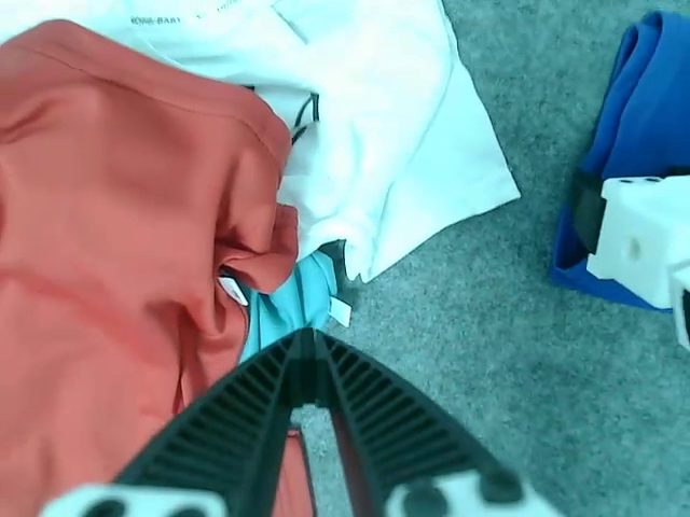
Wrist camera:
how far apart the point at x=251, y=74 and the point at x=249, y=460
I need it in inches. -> 8.2 inches
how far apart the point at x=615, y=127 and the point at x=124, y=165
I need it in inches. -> 9.4 inches
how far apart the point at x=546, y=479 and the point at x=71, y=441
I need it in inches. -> 9.8 inches
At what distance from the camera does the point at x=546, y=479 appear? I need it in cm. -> 26.8 centimeters
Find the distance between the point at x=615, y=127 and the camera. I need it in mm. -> 255 millimeters
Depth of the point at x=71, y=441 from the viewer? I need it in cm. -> 24.1 centimeters
